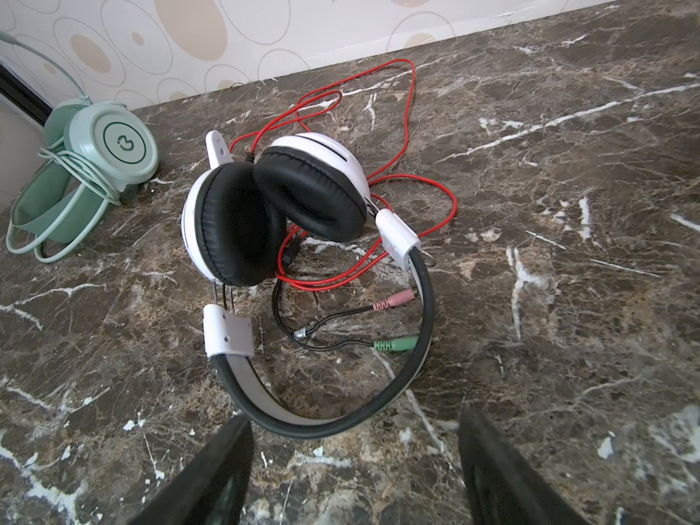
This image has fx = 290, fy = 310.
- camera range to the point at 13,118: 605mm
- distant one of the point at 236,397, the point at 79,235: the point at 79,235
- closest to lens, the point at 337,312 or the point at 590,456: the point at 590,456
